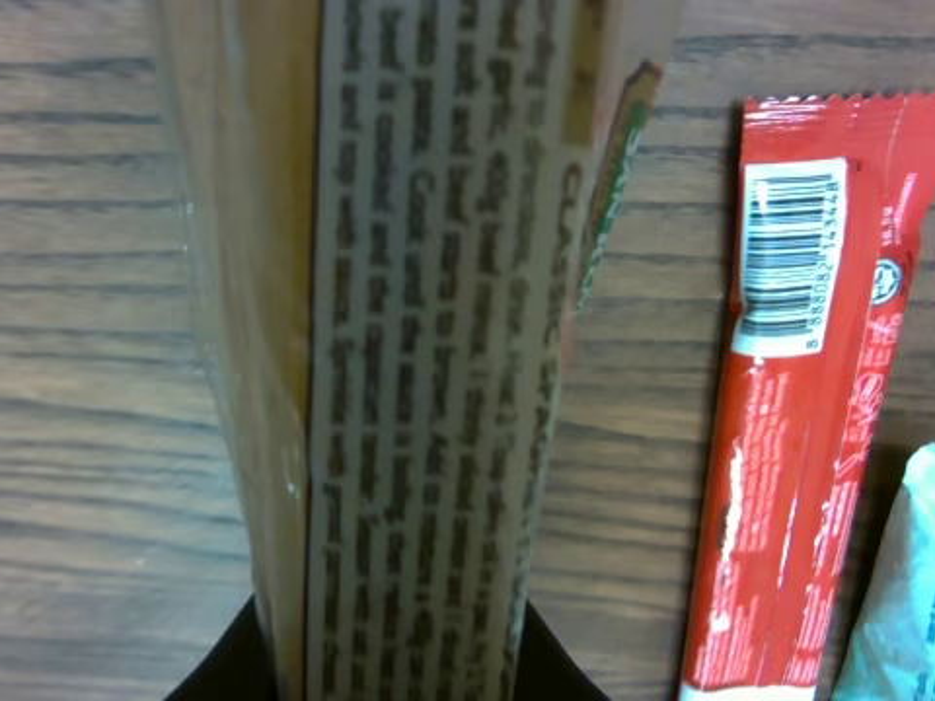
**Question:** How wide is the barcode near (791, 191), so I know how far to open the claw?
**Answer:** Around 1.6 centimeters

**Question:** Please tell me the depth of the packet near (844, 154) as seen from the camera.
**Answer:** Around 10.2 centimeters

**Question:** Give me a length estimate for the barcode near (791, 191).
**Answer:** Around 3.4 centimeters

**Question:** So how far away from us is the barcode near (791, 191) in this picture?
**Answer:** Around 10.4 centimeters

